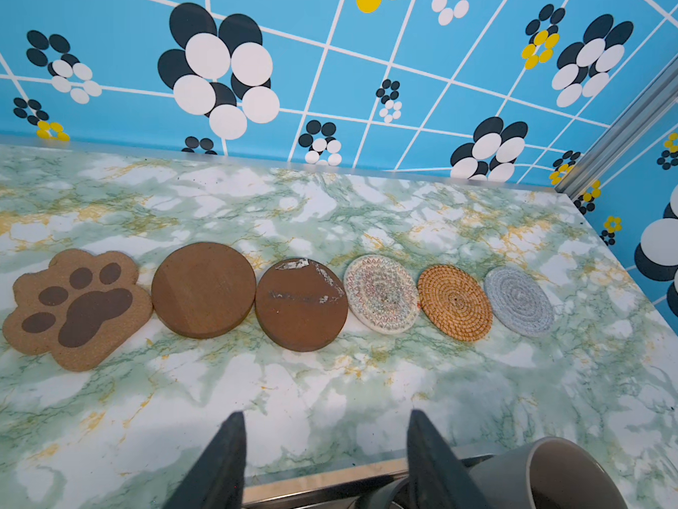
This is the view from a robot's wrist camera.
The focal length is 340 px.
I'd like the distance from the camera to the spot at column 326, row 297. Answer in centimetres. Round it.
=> About 41 cm.
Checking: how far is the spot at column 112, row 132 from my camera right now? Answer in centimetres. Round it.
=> About 47 cm.
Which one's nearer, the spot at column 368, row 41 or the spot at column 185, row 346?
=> The spot at column 185, row 346.
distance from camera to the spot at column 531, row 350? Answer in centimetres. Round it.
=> About 46 cm.
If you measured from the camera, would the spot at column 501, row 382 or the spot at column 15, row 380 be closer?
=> The spot at column 15, row 380.
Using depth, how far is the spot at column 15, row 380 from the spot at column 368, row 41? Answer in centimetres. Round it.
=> About 52 cm.
